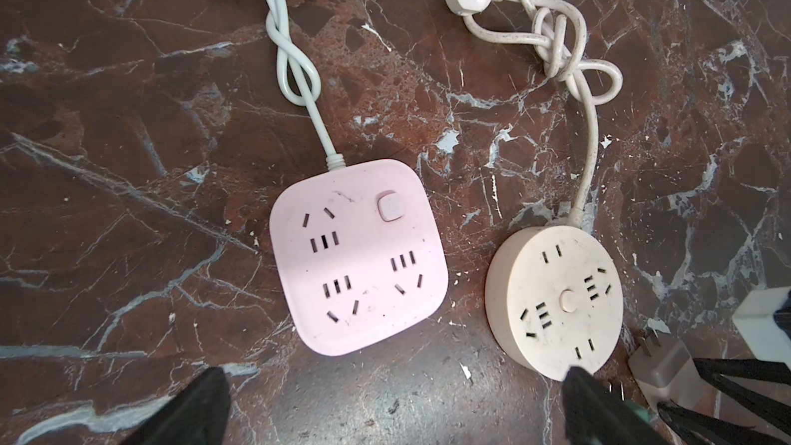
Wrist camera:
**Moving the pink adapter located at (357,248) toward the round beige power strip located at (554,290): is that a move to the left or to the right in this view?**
right

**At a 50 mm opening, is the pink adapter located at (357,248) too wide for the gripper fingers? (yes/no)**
yes

